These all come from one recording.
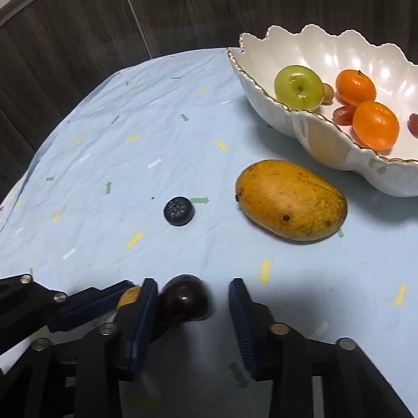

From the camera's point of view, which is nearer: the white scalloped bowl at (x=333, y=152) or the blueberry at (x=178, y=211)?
The white scalloped bowl sits closer.
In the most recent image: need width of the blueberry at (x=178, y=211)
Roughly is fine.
It measures about 22 millimeters.
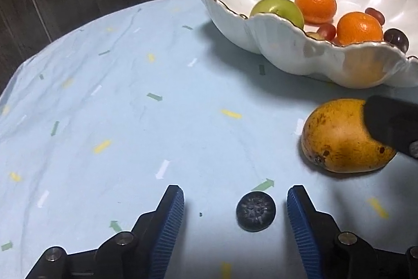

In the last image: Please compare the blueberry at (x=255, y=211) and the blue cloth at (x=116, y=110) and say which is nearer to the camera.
The blueberry is closer.
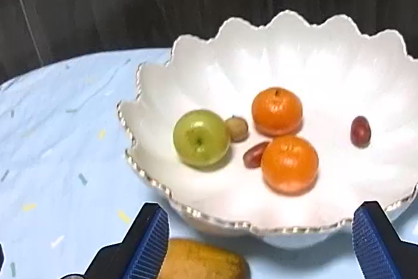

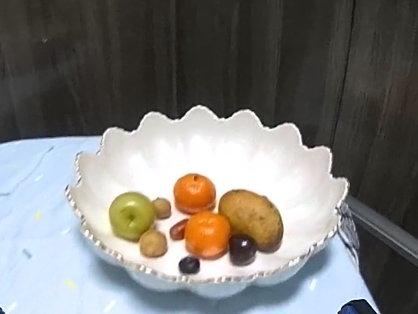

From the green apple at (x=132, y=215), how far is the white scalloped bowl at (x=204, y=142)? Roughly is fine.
It comes to 168 millimeters.
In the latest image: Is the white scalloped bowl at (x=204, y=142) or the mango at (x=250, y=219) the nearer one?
I'd say the mango.
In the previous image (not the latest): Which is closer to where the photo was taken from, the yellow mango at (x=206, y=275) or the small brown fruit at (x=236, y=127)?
The yellow mango, I think.
